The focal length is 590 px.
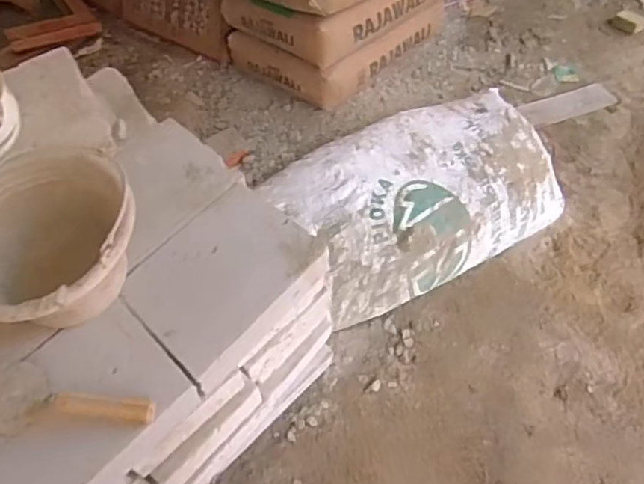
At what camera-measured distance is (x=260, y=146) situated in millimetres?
1654

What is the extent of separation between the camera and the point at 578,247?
1532 millimetres

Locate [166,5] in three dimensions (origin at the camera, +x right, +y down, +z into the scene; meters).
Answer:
(-0.523, -0.793, 1.938)

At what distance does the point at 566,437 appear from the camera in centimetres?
124.8

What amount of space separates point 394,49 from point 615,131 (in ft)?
2.290

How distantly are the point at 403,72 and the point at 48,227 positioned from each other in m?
1.275

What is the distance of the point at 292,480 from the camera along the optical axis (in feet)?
3.972

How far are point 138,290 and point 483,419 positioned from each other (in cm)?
79.2

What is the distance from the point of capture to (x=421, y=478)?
3.936 ft

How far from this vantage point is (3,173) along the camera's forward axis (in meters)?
0.830

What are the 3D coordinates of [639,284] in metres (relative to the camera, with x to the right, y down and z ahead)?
(0.758, 0.101, 1.439)

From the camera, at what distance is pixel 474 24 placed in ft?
6.989

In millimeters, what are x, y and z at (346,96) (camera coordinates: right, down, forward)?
(68, -409, 1653)

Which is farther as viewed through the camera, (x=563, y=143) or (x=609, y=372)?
(x=563, y=143)

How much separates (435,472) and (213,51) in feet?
4.532

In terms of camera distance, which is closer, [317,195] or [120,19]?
[317,195]

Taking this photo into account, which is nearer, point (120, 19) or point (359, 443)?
point (359, 443)

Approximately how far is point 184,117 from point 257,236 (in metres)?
0.967

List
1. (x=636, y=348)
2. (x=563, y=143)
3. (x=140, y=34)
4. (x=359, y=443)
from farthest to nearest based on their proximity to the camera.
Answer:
1. (x=140, y=34)
2. (x=563, y=143)
3. (x=636, y=348)
4. (x=359, y=443)

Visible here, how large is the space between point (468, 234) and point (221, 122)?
800 mm

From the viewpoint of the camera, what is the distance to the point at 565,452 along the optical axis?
1.224 m

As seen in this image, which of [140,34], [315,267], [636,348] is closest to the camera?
[315,267]

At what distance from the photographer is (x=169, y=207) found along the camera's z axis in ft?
3.162
